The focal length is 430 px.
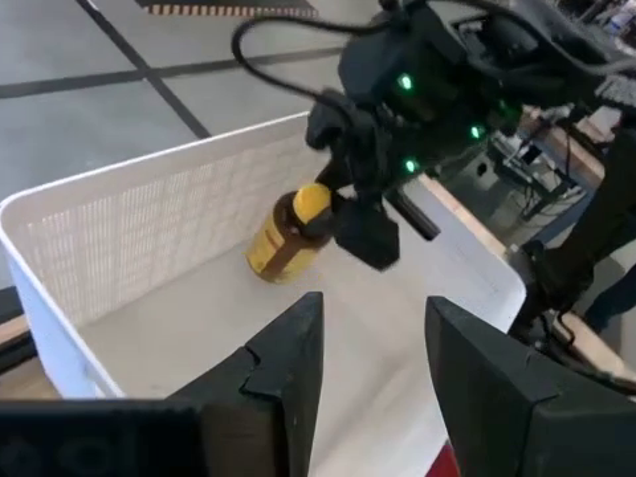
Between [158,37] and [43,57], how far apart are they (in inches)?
23.14

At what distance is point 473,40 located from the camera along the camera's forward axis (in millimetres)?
293

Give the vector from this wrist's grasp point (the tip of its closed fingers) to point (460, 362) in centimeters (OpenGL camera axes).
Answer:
(1.1, -0.4, 2.7)

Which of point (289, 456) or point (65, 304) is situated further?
point (65, 304)

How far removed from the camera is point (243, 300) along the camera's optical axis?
533mm

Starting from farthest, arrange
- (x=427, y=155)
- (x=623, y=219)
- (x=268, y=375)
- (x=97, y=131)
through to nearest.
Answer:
(x=97, y=131), (x=623, y=219), (x=427, y=155), (x=268, y=375)

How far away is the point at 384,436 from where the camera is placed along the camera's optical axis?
38.1cm

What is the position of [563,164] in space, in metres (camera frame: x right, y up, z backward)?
(0.866, 0.259, -1.460)

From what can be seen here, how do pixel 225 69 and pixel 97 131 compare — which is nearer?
pixel 97 131

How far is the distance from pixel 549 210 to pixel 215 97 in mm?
2016

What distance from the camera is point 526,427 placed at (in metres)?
0.06

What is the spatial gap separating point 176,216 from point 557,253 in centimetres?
56.5

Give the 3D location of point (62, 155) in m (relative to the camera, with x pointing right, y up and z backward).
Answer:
(-0.926, 0.301, -1.606)

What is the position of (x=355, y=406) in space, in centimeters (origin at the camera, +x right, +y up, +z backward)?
(4.6, -20.1, -51.0)

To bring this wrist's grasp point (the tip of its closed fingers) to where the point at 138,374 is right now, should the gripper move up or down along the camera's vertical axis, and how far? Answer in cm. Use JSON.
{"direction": "down", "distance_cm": 11.5}

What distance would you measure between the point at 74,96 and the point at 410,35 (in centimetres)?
190.1

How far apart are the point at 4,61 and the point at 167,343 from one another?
1.87 meters

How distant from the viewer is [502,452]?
6.6cm

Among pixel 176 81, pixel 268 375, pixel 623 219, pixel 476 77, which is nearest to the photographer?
pixel 268 375

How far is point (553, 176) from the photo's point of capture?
2.54m

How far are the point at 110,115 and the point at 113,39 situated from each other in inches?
22.42

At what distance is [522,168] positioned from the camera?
2.54 meters

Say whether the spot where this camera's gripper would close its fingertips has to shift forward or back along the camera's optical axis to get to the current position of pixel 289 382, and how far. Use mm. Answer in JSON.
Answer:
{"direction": "back", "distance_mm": 44}

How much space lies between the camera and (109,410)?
0.04 metres

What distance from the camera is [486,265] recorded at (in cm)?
45.2

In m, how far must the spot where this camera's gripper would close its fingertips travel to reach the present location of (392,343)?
0.48
